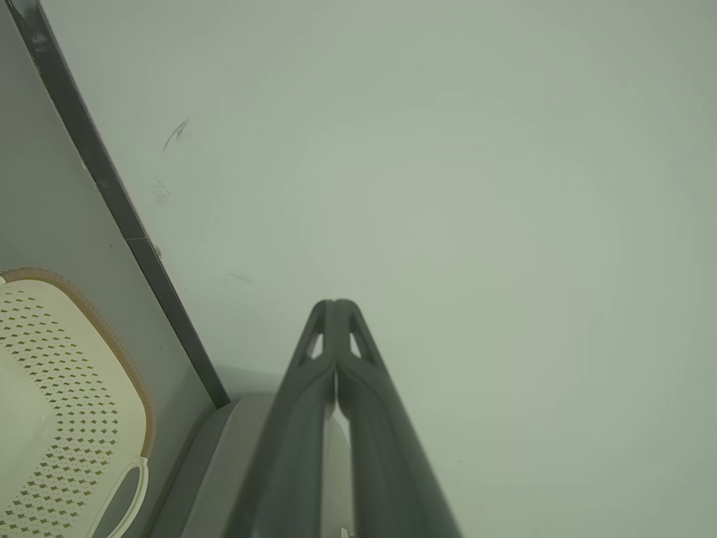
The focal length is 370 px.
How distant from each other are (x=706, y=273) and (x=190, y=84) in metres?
0.620

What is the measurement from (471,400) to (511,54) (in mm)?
471

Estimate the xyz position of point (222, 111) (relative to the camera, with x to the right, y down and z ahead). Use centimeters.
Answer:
(-15.0, -17.4, 39.1)

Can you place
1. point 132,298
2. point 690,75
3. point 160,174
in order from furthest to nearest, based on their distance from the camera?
1. point 132,298
2. point 160,174
3. point 690,75

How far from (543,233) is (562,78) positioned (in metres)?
0.157

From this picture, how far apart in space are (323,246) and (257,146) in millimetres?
143

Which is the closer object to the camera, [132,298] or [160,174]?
[160,174]

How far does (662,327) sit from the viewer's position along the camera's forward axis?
0.465 meters

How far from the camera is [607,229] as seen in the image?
400 mm

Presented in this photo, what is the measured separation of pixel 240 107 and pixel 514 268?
1.184 feet

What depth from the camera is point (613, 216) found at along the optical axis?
0.393m

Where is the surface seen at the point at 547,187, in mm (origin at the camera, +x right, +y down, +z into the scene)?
(198, -85, 389)

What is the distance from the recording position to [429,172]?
39.9cm

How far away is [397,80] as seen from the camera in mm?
360

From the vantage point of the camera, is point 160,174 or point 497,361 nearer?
point 160,174

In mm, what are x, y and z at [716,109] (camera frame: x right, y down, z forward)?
(340, -151, 341)

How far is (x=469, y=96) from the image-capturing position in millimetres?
357

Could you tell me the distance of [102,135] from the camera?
417mm

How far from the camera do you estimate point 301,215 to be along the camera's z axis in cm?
44.5

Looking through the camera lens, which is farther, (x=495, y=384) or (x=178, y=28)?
(x=495, y=384)

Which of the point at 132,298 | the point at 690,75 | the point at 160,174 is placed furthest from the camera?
the point at 132,298

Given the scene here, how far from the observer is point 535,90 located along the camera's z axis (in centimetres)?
34.7

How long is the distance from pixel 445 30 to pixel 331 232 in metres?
0.241
